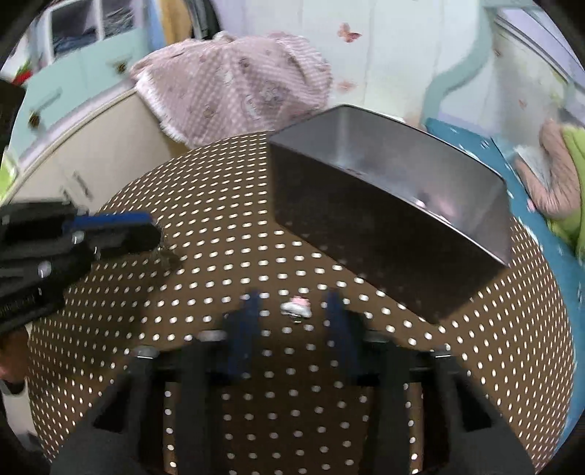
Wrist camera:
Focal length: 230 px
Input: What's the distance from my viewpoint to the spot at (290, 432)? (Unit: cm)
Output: The spot at (290, 432) sits 8.3 centimetres from the camera.
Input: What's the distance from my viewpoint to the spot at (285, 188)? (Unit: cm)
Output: The spot at (285, 188) sits 13.6 centimetres from the camera.
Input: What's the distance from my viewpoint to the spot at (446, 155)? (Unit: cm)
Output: The spot at (446, 155) sits 12.8 centimetres from the camera.
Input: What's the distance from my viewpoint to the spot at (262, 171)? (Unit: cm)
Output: The spot at (262, 171) sits 21.6 centimetres from the camera.
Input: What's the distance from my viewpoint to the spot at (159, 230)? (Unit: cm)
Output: The spot at (159, 230) sits 11.1 centimetres from the camera.
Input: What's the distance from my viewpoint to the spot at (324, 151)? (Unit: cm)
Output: The spot at (324, 151) sits 17.5 centimetres from the camera.
